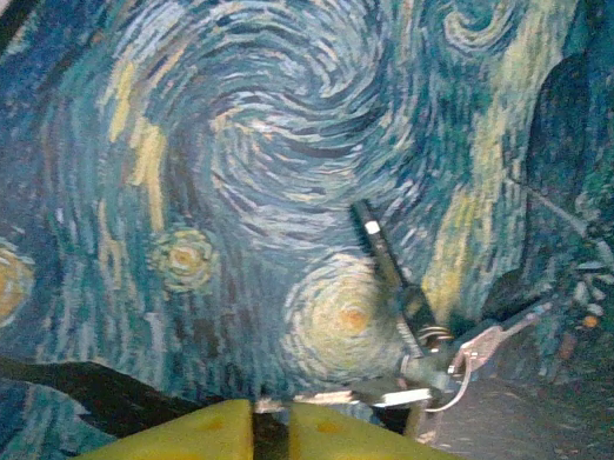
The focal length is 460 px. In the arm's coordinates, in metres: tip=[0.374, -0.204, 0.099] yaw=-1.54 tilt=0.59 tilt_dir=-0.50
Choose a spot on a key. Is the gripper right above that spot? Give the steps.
Key: at (380, 395)
Spot straight below the gripper: (265, 423)
Error right in the picture ≈ 0.026 m
Error up in the picture ≈ 0.004 m
Picture right, in the arm's axes = (cos(yaw), sin(yaw)) = (cos(-1.54), sin(-1.54)) = (0.031, -1.000)
Picture up, in the arm's axes = (-sin(yaw), cos(yaw)) = (1.000, 0.031)
Move = error right × picture right + error up × picture up = 0.026 × (0.031, -1.000) + 0.004 × (1.000, 0.031) = (0.005, -0.026) m
Target = tip + move = (0.374, -0.204) + (0.005, -0.026) = (0.379, -0.230) m
Distance to move = √(0.005² + (-0.026)²) = 0.026 m
Lined up (within 0.02 m)? 0.026 ≥ 0.02, so no
